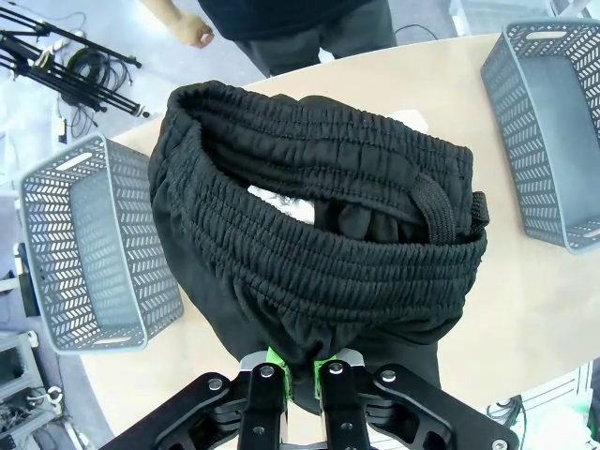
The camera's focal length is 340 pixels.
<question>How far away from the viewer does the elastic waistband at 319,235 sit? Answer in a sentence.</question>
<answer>In this image, the depth of the elastic waistband at 319,235 is roughly 10.3 cm.</answer>
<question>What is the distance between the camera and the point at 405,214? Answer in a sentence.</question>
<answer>By my estimate, the point at 405,214 is 11.2 cm from the camera.</answer>
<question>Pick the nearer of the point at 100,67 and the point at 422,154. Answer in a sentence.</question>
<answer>Between the point at 100,67 and the point at 422,154, the one that comes first in depth is the point at 422,154.</answer>
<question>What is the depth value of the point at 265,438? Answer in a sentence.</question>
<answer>Looking through the camera, the point at 265,438 is about 7.5 cm away.</answer>
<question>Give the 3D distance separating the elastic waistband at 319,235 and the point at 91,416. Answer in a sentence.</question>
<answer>The elastic waistband at 319,235 and the point at 91,416 are 234.3 cm apart.</answer>
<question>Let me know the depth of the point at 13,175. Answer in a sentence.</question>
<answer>In camera coordinates, the point at 13,175 has a depth of 158.2 cm.</answer>
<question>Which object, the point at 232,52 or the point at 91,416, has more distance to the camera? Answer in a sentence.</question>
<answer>Between the point at 91,416 and the point at 232,52, the one that lies farther from the camera is the point at 91,416.</answer>
